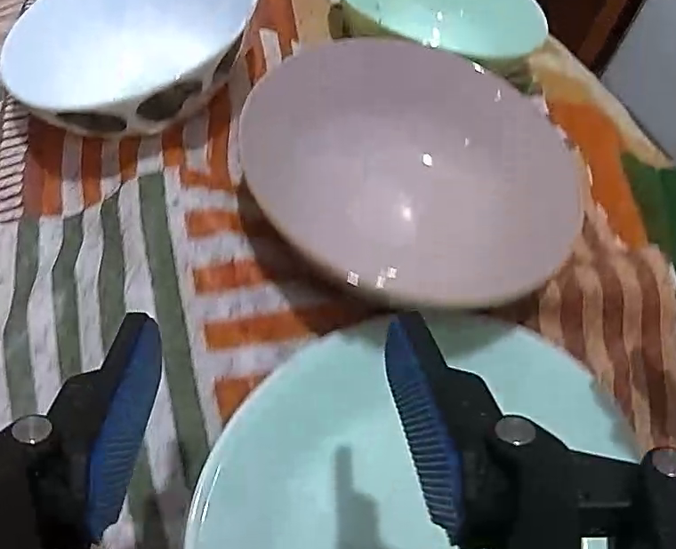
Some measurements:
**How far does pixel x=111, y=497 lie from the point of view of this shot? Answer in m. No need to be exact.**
0.08 metres.

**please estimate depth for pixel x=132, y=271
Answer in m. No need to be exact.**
0.21 metres.

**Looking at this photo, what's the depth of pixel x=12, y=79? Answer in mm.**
222 millimetres.

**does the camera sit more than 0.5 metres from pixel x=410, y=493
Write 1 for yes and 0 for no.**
0

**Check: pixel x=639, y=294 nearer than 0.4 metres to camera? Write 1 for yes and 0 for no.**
1

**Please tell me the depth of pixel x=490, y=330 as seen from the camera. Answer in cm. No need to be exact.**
23 centimetres.

